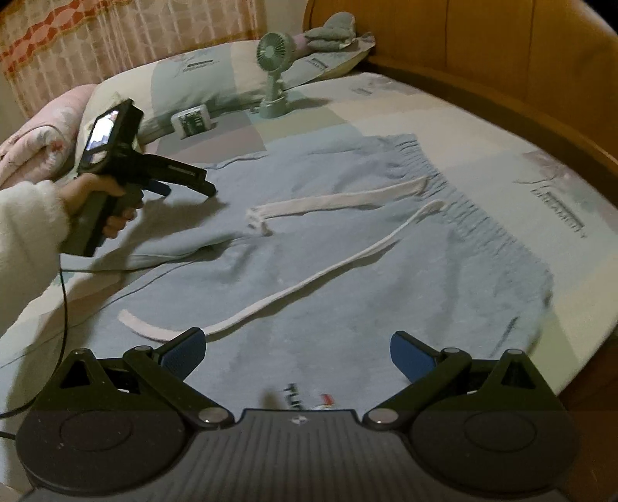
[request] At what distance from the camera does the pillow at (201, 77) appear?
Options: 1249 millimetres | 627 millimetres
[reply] 627 millimetres
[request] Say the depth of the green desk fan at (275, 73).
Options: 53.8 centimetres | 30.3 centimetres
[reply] 53.8 centimetres
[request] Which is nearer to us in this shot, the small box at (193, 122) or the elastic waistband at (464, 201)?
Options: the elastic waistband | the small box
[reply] the elastic waistband
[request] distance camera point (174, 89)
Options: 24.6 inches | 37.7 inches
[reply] 24.6 inches
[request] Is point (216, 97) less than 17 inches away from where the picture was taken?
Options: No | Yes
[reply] No
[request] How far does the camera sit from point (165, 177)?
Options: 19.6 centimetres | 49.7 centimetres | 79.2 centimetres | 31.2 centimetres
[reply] 31.2 centimetres
